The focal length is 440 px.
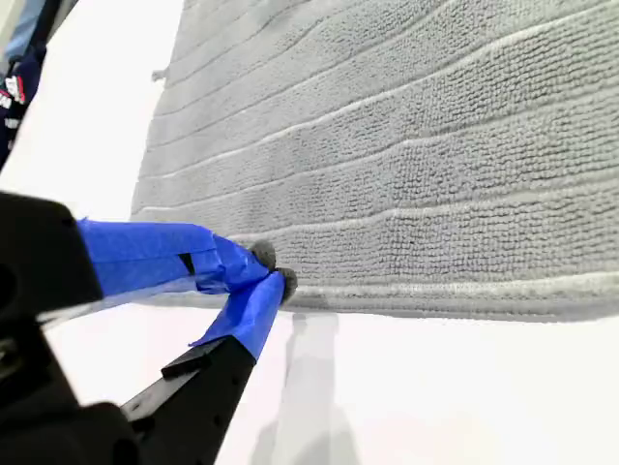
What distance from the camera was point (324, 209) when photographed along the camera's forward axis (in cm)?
16.4

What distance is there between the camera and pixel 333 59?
191mm

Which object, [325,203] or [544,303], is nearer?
[544,303]

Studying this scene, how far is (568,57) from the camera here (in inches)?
4.72

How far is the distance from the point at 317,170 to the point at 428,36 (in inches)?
2.45

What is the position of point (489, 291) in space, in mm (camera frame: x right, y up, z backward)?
(46, -15, -114)

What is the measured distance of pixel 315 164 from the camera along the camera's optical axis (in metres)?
0.176

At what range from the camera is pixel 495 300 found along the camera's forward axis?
113mm

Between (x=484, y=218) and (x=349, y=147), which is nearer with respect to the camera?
(x=484, y=218)

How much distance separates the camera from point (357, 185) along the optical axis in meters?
0.157

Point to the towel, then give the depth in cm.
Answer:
(416, 145), 14.4 cm

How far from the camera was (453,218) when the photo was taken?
5.02 inches

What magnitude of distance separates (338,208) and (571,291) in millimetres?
80

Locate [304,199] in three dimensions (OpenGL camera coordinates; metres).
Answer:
(-0.004, 0.013, -0.174)

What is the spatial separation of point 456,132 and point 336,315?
0.072 m

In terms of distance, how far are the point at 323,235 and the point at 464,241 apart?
5.4 cm

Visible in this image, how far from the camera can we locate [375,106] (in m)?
0.164
